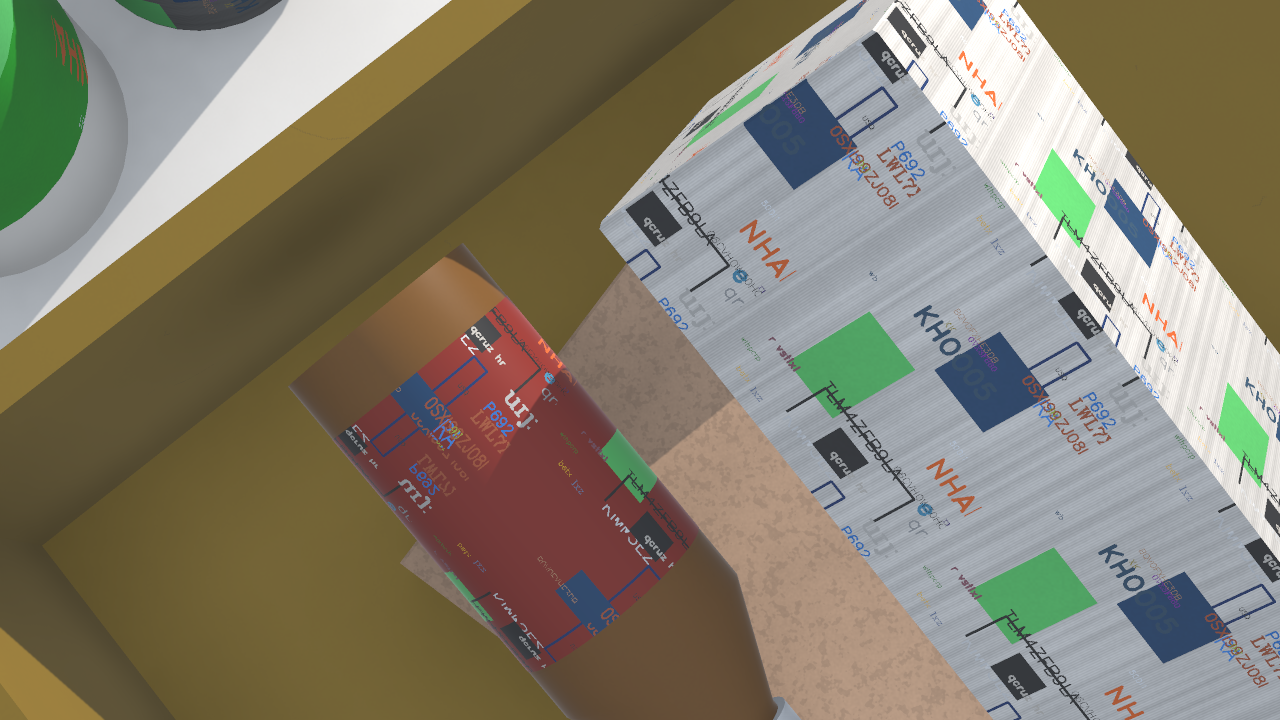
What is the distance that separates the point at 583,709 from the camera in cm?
44.7

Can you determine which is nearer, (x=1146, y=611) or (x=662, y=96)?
(x=1146, y=611)

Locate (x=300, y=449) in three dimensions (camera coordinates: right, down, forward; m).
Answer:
(-0.086, 0.023, 0.527)

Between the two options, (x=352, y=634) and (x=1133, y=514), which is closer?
(x=1133, y=514)

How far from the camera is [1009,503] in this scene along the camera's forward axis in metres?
0.387

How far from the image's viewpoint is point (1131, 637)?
0.392 metres

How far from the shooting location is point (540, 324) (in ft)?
1.745

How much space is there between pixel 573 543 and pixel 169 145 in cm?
17.9

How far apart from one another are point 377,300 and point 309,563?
6.9cm

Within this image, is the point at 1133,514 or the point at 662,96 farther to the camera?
the point at 662,96

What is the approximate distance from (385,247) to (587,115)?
67 mm

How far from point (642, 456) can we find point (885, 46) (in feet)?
0.535

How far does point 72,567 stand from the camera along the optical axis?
52.3 cm

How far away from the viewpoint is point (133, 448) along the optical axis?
0.505m

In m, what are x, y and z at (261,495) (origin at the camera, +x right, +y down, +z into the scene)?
(-0.096, 0.034, 0.526)

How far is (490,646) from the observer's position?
1.706 ft

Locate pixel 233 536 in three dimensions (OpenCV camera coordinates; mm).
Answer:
(-103, 45, 524)

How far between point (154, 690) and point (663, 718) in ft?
0.482

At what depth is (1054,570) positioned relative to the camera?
0.391 metres

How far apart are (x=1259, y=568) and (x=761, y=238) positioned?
0.108m

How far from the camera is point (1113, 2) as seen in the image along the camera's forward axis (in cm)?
54.4
